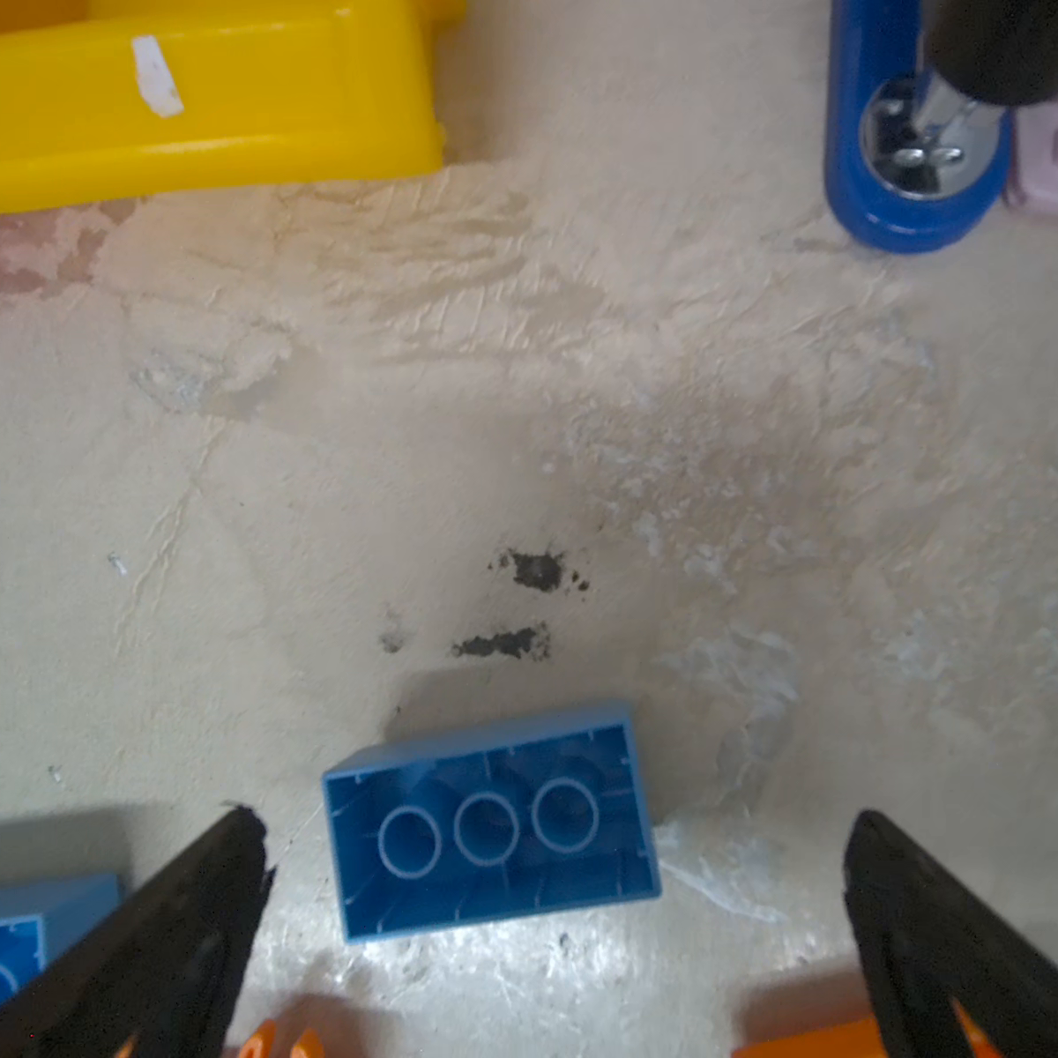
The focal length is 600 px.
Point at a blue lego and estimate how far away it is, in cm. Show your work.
Location: (491, 821)
Edge pixels: (331, 845), (645, 797)
Size in pixels = √((645 - 331)² + (845 - 797)²) = 318 px
Physical size ≈ 6.5 cm
Depth = focal length × physical size / size in pixels = 600 × 6.5 / 318 = 12.3 cm
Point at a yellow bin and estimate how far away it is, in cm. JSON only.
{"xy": [27, 104], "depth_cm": 12.2}
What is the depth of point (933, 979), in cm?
7.5
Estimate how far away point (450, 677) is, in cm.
14.4
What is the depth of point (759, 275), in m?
0.142
